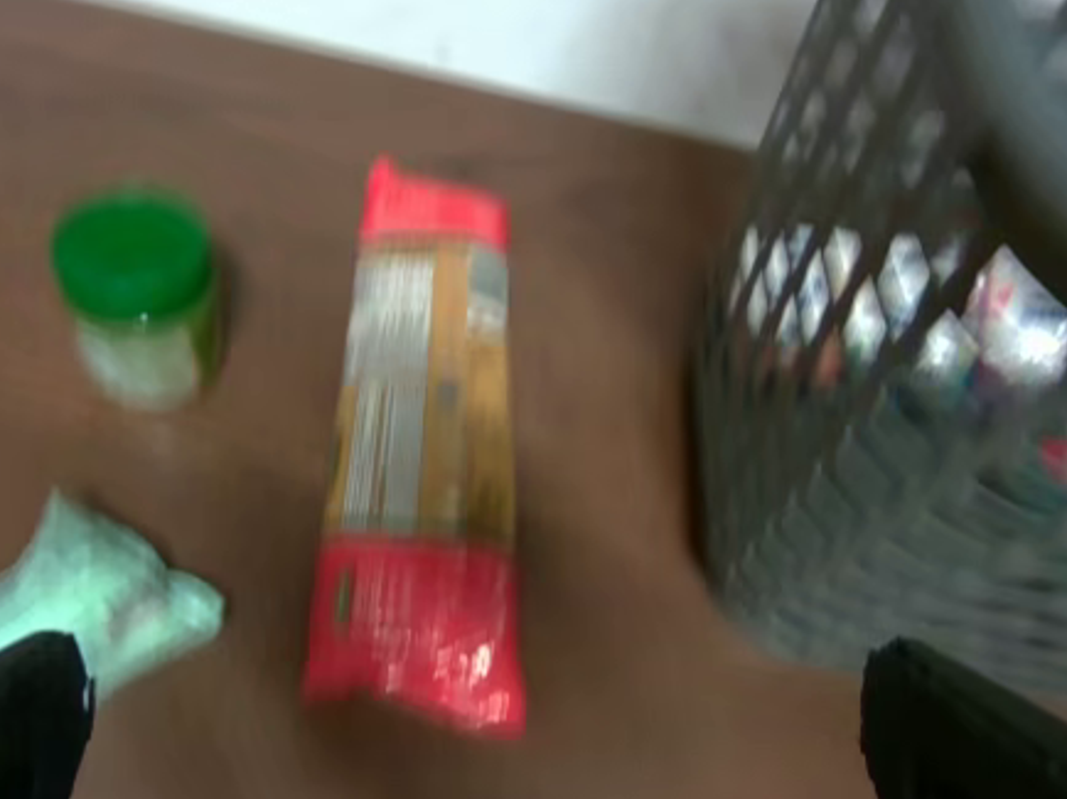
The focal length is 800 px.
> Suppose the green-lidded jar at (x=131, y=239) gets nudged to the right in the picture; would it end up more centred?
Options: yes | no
yes
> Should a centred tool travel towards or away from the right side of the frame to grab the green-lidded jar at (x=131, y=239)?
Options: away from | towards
away from
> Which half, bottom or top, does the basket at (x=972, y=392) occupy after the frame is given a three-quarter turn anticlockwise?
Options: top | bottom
bottom
